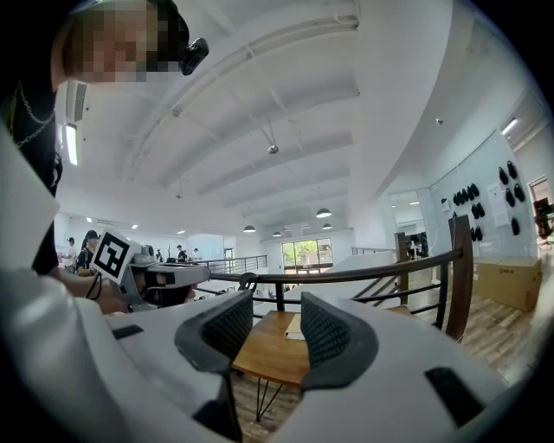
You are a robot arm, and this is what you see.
further back: the surface at x=305, y=190 or the surface at x=207, y=124	surface at x=305, y=190
the surface at x=170, y=140 vs the surface at x=251, y=206 farther	surface at x=251, y=206
closer to camera (the surface at x=169, y=194 vs the surface at x=285, y=231)	surface at x=169, y=194
the surface at x=242, y=115 distance to camera (metres)	2.00
